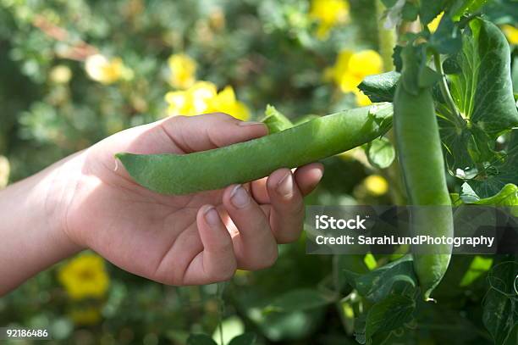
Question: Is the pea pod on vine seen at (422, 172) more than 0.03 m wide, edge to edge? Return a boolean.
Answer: false

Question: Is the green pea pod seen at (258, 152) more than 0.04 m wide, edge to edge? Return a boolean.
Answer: false

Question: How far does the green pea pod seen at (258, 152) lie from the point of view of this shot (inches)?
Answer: about 15.0 in

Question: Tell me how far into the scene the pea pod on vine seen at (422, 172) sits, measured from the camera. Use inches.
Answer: about 13.6 in

